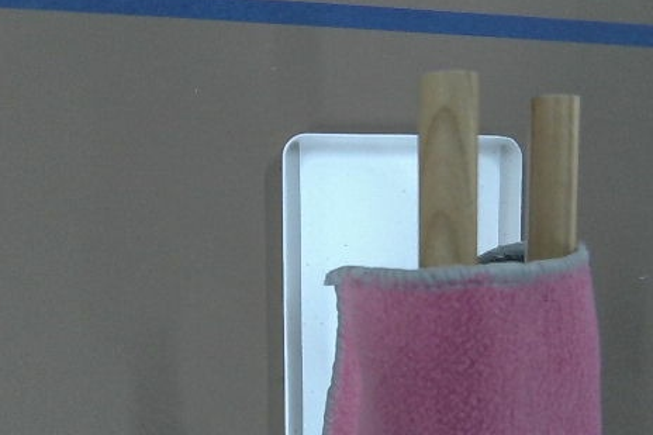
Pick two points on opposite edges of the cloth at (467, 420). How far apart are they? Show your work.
True span ≈ 8.0 cm
Edge pixels: (325, 420), (600, 420)
Span in the image = 600 - 325 = 275 px
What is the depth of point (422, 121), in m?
0.161
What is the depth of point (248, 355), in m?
0.289
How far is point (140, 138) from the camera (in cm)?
27.6
